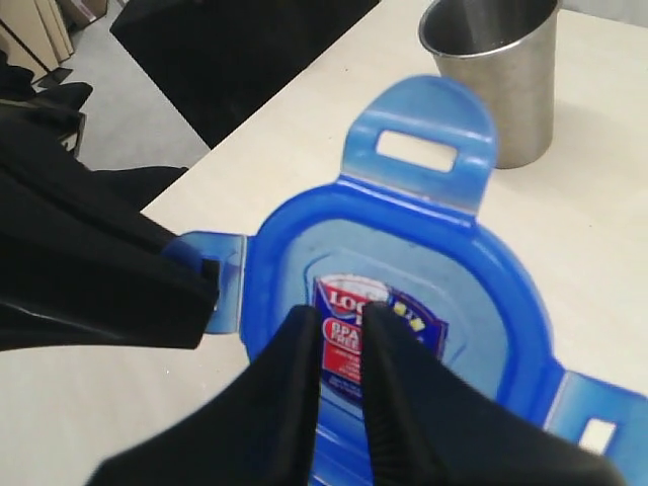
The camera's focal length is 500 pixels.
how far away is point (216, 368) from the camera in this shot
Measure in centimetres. 40.6 cm
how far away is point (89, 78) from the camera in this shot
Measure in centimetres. 310.6 cm
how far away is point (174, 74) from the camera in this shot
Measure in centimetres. 64.3 cm
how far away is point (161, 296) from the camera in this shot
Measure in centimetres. 14.1 cm
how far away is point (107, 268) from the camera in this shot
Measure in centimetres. 13.4 cm
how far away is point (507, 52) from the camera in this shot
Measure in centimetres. 29.9 cm
